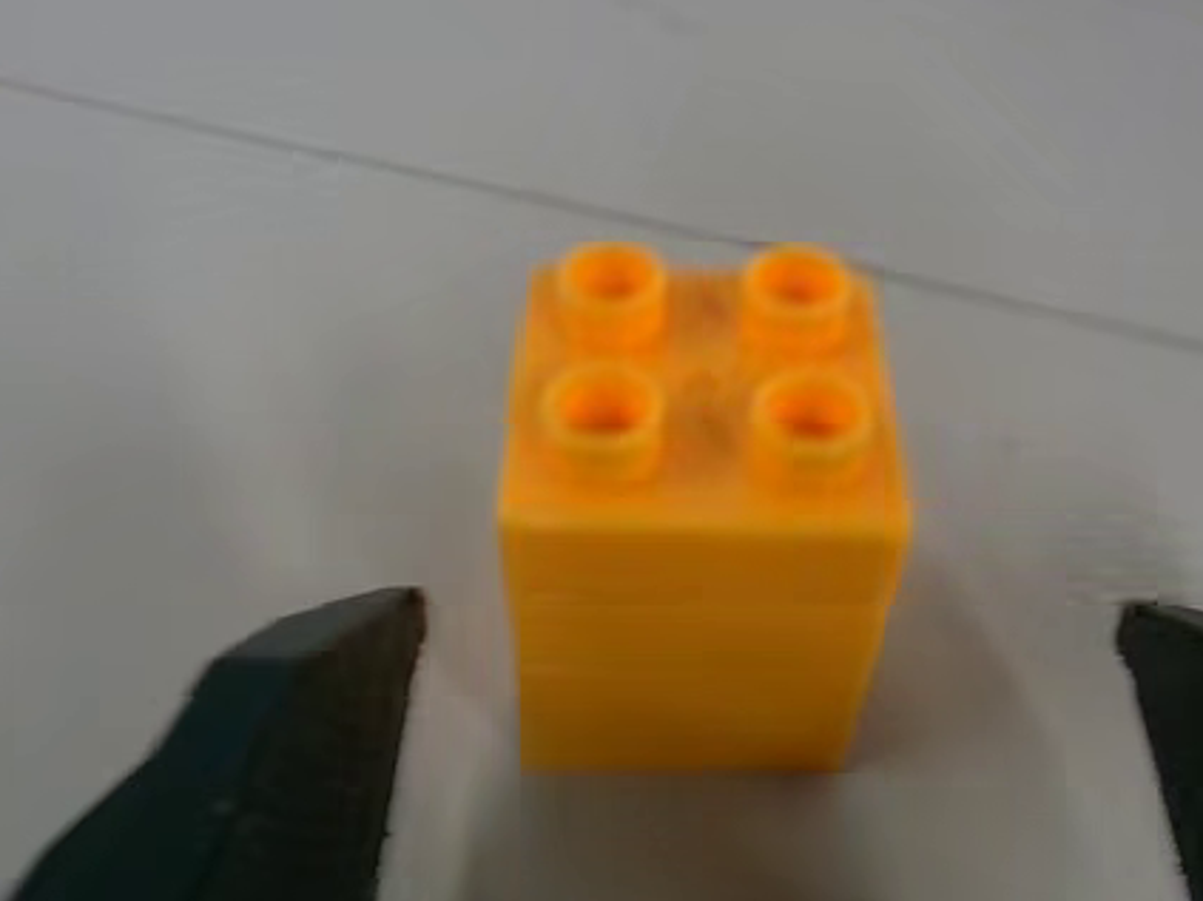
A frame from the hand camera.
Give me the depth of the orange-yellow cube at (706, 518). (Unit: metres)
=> That's 0.090 m.
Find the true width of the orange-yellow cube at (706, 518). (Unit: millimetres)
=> I'd estimate 33 mm.
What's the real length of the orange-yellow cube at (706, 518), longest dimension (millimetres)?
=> 50 mm, roughly.
